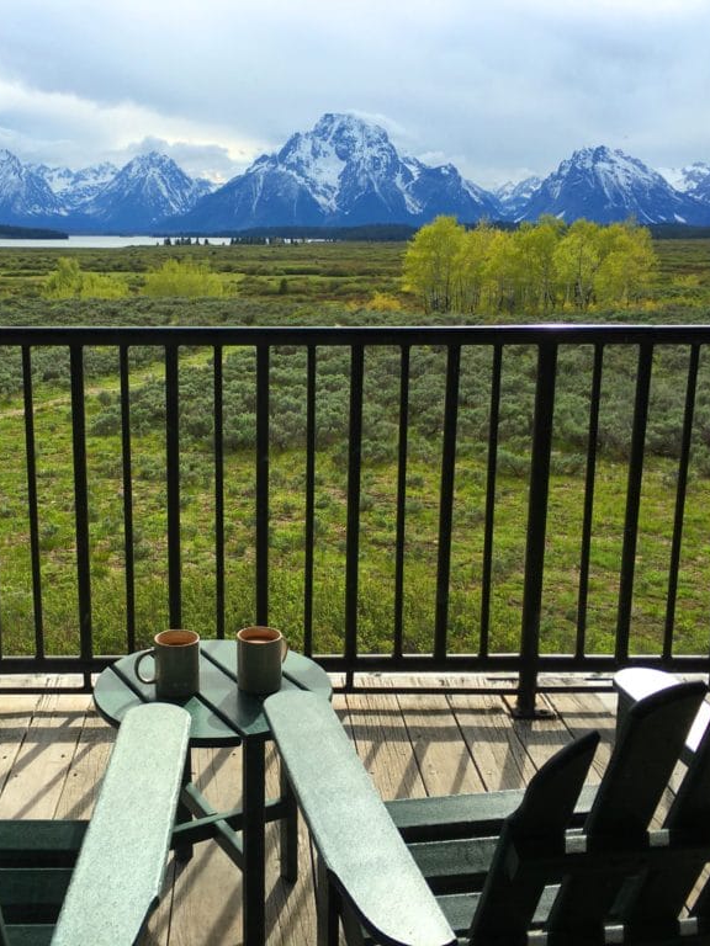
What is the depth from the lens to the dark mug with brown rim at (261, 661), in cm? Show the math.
Edge pixels: (261, 625), (261, 697)
Real size across the view: about 13.4 cm
Apparent size = 697 - 625 = 72 px
Focal length: about 940 px
Distance = focal length * real size / apparent size = 940 * 13.4 / 72 = 174.9 cm
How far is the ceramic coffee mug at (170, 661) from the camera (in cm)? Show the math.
Edge pixels: (169, 629), (169, 702)
Real size across the view: about 13.7 cm
Apparent size = 702 - 629 = 73 px
Distance = focal length * real size / apparent size = 940 * 13.7 / 73 = 176.4 cm
